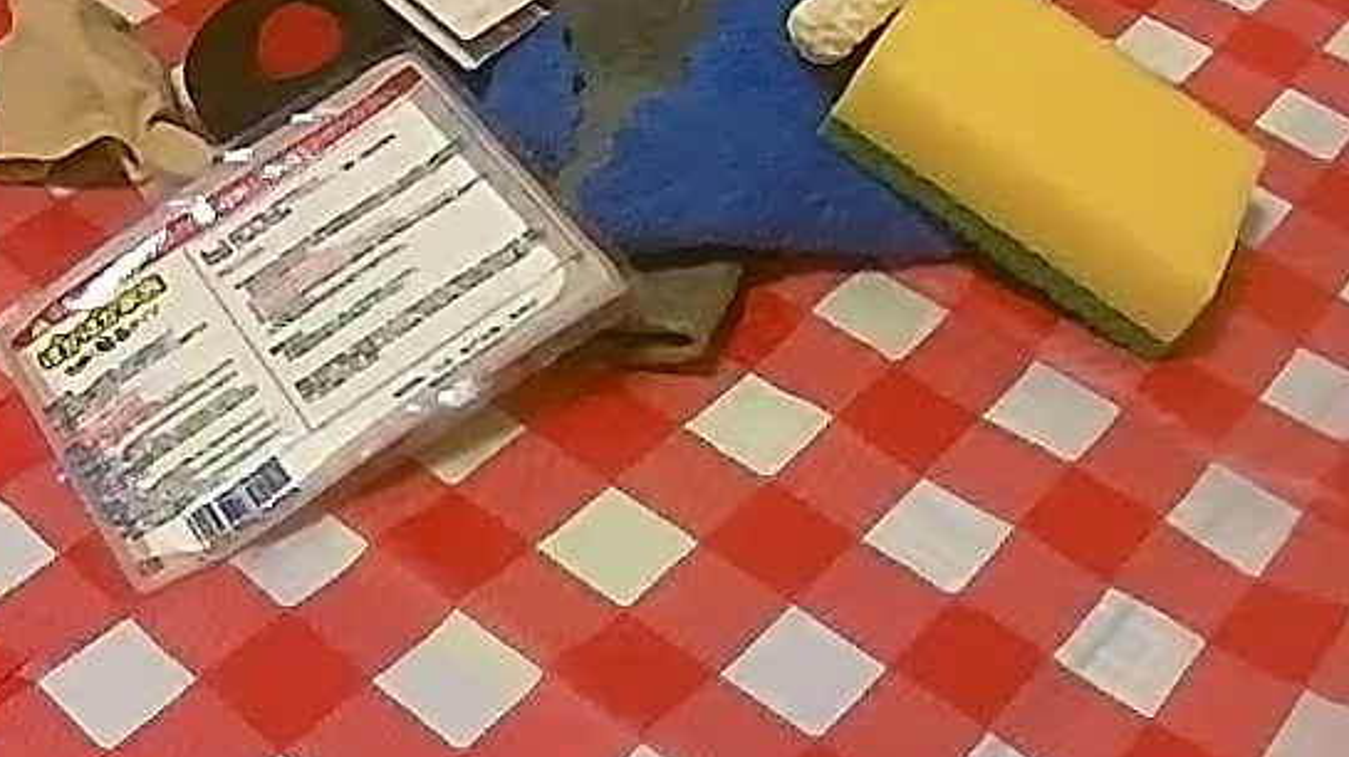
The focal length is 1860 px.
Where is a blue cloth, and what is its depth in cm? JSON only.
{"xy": [728, 159], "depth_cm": 48.2}
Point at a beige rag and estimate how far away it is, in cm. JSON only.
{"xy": [82, 92], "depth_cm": 50.8}
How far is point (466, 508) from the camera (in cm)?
44.6
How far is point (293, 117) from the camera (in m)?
0.49
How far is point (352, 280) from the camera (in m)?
0.47
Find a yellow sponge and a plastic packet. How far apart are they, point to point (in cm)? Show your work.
Yellow sponge: pixel (1100, 181), depth ~ 46.7 cm
Plastic packet: pixel (357, 283), depth ~ 46.3 cm
Offset across the image ~ 19.2 cm
Depth offset = 46.7 - 46.3 = 0.4 cm
Total distance = sqrt(offset across the image**2 + depth offset**2) = sqrt(19.2**2 + 0.4**2) = 19.2 cm
